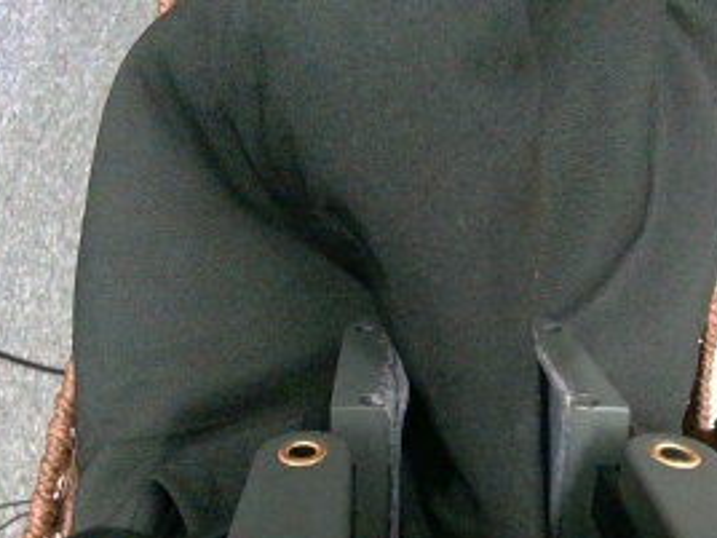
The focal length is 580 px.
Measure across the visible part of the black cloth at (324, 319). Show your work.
Physical size: about 11.8 cm
Edges: (76, 319), (702, 319)
Size in pixels = 702 - 76 = 626 px
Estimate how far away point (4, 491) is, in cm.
105.2
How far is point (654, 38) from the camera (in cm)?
9.8
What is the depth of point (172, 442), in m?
0.098
